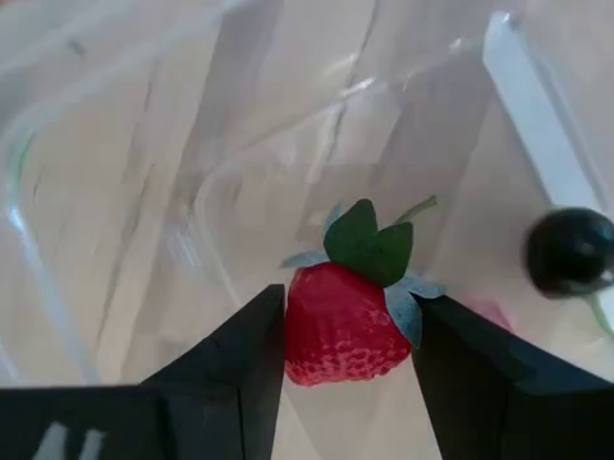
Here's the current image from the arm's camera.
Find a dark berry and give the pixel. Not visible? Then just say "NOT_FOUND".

(x=576, y=251)

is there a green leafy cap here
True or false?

true

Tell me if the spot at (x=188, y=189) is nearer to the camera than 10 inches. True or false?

true

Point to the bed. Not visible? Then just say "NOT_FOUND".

NOT_FOUND

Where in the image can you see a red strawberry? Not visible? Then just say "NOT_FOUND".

(x=338, y=325)

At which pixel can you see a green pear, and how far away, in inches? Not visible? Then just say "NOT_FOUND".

NOT_FOUND

